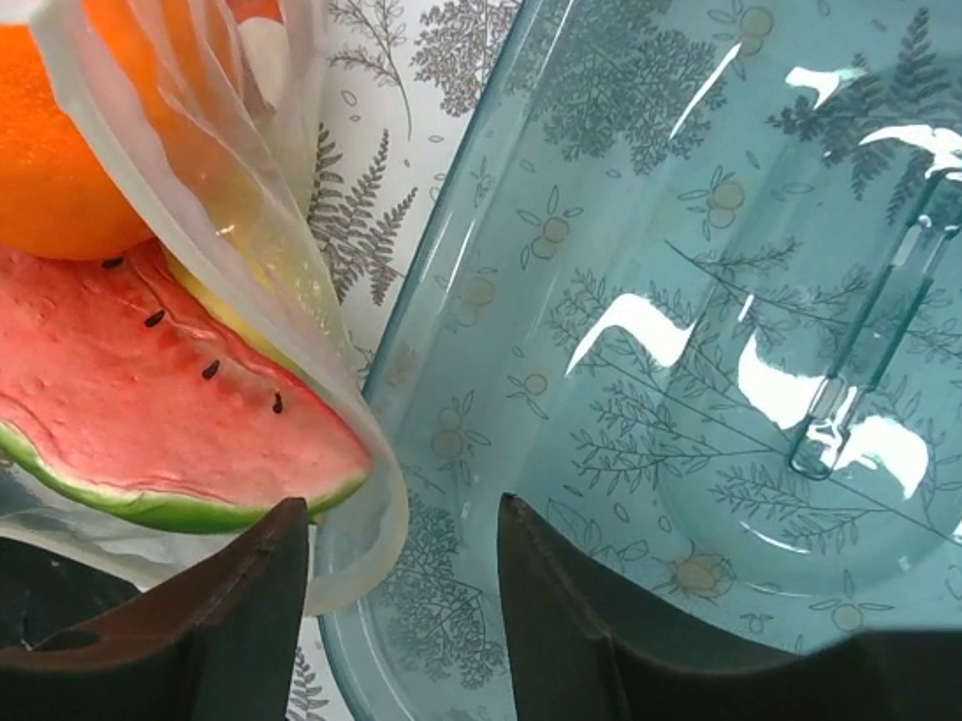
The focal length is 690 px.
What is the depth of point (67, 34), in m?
0.084
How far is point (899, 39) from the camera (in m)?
0.224
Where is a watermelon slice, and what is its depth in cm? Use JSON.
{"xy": [97, 373], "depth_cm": 16.4}
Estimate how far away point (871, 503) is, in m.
0.227
